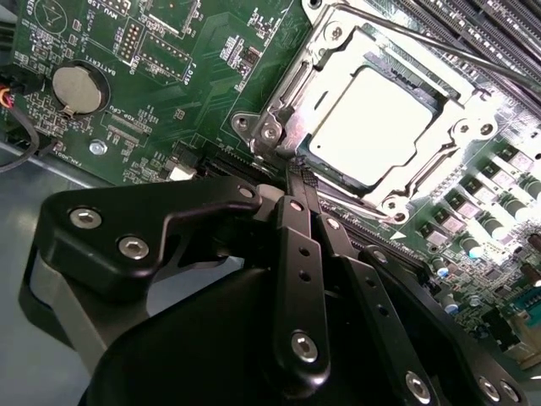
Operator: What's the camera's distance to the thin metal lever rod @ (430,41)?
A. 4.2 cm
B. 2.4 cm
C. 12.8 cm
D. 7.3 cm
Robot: C
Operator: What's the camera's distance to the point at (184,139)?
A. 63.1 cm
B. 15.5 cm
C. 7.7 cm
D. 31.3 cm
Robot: B
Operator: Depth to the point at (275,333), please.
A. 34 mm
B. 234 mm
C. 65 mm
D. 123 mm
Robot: C
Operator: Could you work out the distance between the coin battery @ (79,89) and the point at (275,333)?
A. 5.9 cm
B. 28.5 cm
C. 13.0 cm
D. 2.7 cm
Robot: C
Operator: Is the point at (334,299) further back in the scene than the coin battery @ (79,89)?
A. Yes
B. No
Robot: B
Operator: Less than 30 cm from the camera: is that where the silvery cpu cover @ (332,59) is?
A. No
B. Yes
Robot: B
